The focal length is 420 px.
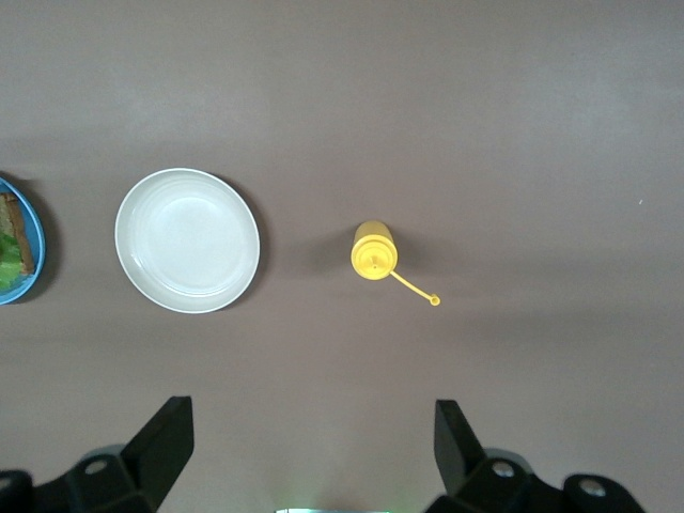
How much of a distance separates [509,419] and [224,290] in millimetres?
456

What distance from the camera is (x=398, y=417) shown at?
2.034 ft

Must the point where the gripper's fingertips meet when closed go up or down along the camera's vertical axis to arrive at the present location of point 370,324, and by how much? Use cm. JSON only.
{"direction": "down", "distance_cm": 3.4}

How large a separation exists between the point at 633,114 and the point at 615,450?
479mm

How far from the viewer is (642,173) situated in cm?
52.3

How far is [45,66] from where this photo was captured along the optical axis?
534 millimetres

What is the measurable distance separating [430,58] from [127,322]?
557mm

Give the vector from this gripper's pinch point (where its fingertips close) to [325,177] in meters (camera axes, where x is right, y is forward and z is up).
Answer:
(-0.015, 0.383, 0.166)

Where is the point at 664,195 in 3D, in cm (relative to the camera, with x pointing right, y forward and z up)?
(41.1, 52.7, 8.1)

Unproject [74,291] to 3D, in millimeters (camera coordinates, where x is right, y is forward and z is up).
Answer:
(-398, 604, -49)

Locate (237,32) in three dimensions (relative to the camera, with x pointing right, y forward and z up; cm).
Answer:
(-13.3, 51.2, 28.1)

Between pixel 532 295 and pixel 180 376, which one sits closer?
pixel 532 295

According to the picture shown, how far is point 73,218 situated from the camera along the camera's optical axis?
57.9 cm

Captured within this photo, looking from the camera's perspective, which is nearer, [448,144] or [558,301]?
[448,144]

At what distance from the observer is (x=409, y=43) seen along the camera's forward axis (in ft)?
1.65

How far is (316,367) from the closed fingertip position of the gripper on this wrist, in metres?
0.46

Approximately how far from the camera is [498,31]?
49.6 centimetres

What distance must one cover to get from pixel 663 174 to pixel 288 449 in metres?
0.65

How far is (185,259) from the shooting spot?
57.7 cm

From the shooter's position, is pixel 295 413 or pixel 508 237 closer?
pixel 508 237

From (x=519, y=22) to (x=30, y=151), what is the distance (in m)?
0.66

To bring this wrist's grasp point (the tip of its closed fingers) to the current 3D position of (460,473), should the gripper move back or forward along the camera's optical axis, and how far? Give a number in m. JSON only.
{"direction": "back", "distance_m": 0.048}

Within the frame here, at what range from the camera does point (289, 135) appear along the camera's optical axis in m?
0.54

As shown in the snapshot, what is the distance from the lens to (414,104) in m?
0.52

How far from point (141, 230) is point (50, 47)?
0.26 m
